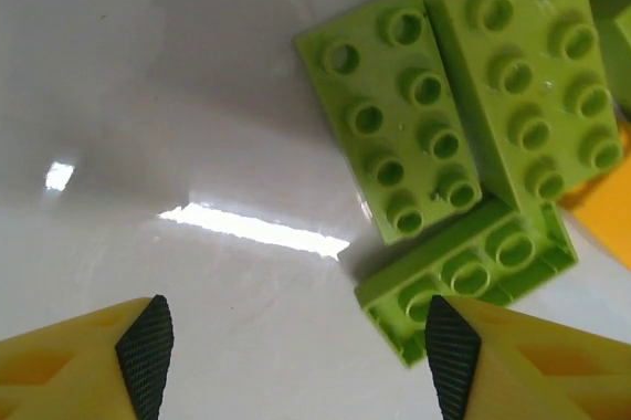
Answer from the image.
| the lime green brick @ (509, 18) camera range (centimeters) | 9.7 |
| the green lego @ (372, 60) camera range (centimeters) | 10.5 |
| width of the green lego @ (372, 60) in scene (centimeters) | 3.0 |
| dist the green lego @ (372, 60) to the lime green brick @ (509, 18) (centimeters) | 3.2 |
